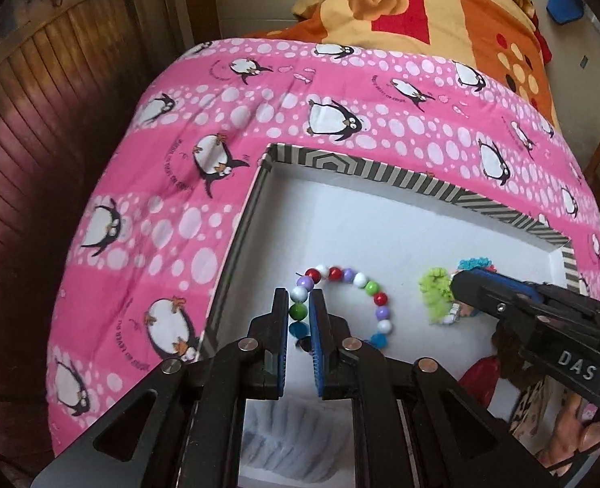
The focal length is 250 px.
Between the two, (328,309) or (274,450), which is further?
(328,309)

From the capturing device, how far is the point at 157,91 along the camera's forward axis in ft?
0.707

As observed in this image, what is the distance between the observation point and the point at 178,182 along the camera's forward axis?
0.178 m

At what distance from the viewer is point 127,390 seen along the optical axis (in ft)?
0.390

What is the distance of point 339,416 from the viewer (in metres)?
0.098

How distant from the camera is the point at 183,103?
204mm

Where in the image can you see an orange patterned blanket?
[441,22]

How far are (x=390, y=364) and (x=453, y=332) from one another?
11.3 cm

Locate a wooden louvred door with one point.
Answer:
(36, 115)

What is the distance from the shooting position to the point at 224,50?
24.1 centimetres

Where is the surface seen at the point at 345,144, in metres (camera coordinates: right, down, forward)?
(0.040, -0.087, 0.205)

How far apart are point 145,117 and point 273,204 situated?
176 mm

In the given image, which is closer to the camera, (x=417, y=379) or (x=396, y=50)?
(x=417, y=379)

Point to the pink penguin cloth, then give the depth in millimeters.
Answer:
[158,236], 162 millimeters

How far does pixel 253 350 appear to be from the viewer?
76 mm

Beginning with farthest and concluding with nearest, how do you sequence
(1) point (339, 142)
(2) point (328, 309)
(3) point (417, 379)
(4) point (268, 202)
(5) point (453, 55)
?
1. (5) point (453, 55)
2. (1) point (339, 142)
3. (4) point (268, 202)
4. (2) point (328, 309)
5. (3) point (417, 379)

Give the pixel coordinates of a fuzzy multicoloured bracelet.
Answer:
(434, 287)

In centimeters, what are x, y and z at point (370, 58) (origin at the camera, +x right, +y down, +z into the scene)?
(9.0, -23.3, 24.2)

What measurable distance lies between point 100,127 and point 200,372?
0.410m

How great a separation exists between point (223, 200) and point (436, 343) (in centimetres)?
18.7

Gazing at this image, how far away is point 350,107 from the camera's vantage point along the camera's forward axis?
218 millimetres
